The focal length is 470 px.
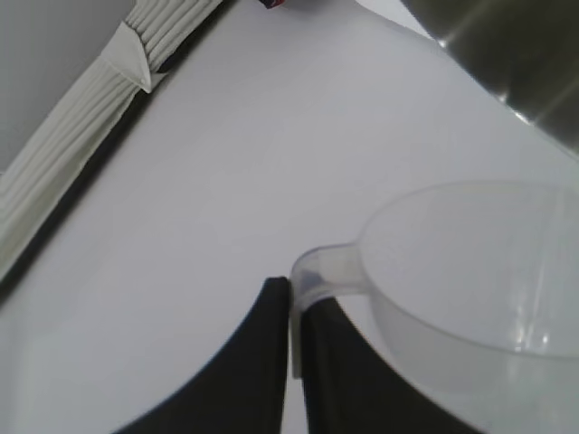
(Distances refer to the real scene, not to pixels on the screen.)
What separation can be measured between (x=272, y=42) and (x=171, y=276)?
36.2cm

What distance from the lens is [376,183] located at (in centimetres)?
50.4

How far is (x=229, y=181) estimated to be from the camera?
1.930ft

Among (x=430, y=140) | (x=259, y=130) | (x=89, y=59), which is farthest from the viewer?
(x=89, y=59)

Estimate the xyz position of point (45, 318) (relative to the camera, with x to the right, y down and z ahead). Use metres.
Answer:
(-0.317, 0.145, 0.599)

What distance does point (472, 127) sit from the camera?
0.497 metres

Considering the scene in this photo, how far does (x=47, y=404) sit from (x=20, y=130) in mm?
449

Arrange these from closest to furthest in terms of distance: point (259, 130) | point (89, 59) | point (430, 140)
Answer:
point (430, 140) < point (259, 130) < point (89, 59)

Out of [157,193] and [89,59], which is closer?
[157,193]

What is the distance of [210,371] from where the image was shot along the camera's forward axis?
7.8cm

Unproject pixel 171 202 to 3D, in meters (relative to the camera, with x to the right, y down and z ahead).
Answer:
(-0.161, -0.004, 0.609)

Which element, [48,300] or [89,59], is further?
[89,59]

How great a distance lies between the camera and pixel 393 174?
50.2 centimetres

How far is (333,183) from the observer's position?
0.527m

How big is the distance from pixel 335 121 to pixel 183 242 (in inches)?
9.32

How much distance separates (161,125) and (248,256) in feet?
0.919

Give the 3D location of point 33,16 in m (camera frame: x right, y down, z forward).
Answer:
(-0.406, -0.292, 0.730)

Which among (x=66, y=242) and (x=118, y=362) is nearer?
(x=118, y=362)

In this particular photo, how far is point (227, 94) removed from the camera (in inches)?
26.21

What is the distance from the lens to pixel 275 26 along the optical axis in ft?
2.285

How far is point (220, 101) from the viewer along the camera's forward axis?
0.664 metres

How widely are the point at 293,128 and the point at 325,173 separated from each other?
0.086 meters

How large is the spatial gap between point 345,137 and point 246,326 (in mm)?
474
